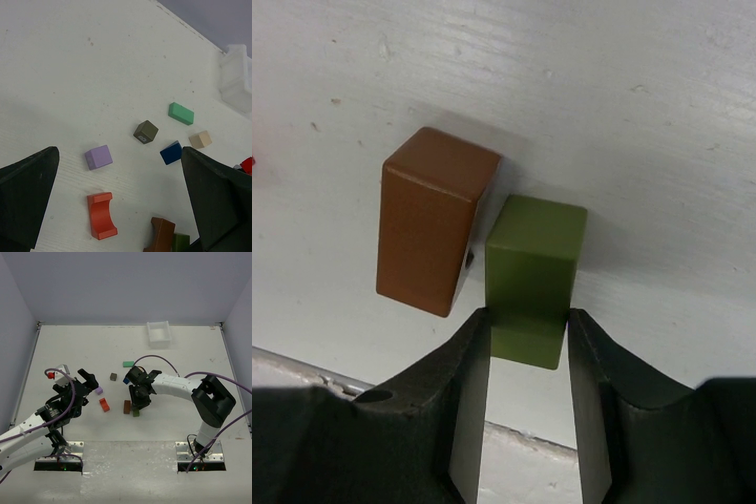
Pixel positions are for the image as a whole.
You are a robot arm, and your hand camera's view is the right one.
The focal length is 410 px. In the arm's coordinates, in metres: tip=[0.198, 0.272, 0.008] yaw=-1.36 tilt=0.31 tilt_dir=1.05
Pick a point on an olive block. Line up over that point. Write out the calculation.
Olive block: pixel (533, 264)
Where the gripper would land: (532, 308)
Gap right in the picture ≈ 0.002 m
Gap up in the picture ≈ 0.025 m
Picture right, in the arm's axes = (cos(yaw), sin(yaw)) = (cos(-1.36), sin(-1.36)) = (0.209, -0.978)
Picture up, in the arm's axes = (-sin(yaw), cos(yaw)) = (0.978, 0.209)
Move = gap right × picture right + gap up × picture up = 0.002 × (0.209, -0.978) + 0.025 × (0.978, 0.209) = (0.025, 0.003) m
Target = tip + move = (0.198, 0.272) + (0.025, 0.003) = (0.223, 0.275) m
Length of the move = √(0.025² + 0.003²) = 0.025 m
Already lined up (within 0.02 m)? 0.025 ≥ 0.02, so no
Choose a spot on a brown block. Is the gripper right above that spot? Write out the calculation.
Brown block: pixel (432, 219)
Where the gripper would land: (532, 308)
Gap right in the picture ≈ -0.031 m
Gap up in the picture ≈ 0.036 m
Picture right, in the arm's axes = (cos(yaw), sin(yaw)) = (cos(-1.36), sin(-1.36)) = (0.209, -0.978)
Picture up, in the arm's axes = (-sin(yaw), cos(yaw)) = (0.978, 0.209)
Move = gap right × picture right + gap up × picture up = -0.031 × (0.209, -0.978) + 0.036 × (0.978, 0.209) = (0.029, 0.038) m
Target = tip + move = (0.198, 0.272) + (0.029, 0.038) = (0.227, 0.310) m
Length of the move = √(0.029² + 0.038²) = 0.048 m
Lined up (within 0.02 m)? 0.048 ≥ 0.02, so no
